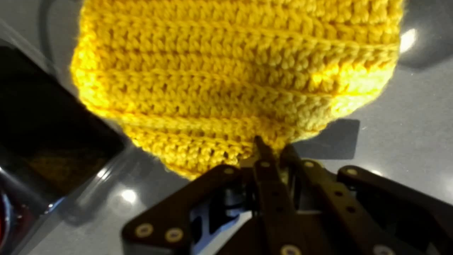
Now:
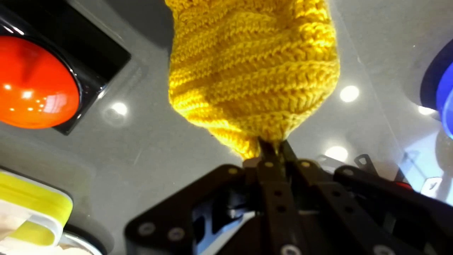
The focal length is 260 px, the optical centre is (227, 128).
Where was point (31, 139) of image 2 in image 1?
out of view
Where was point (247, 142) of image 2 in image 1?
moved
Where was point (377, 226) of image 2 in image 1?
on the gripper
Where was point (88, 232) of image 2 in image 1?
out of view
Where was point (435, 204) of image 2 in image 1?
on the gripper
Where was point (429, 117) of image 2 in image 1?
out of view
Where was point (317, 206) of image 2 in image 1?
on the gripper
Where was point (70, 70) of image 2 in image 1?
out of view
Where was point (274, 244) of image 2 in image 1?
on the gripper
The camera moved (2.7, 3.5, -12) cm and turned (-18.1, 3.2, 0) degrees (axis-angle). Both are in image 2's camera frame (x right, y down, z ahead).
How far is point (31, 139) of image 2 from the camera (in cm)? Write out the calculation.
In image 1: out of view, so can't triangulate
Estimated depth ≈ 39.3 cm
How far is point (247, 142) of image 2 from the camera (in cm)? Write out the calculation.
In image 1: it moved, so can't triangulate
Estimated depth ≈ 16.4 cm
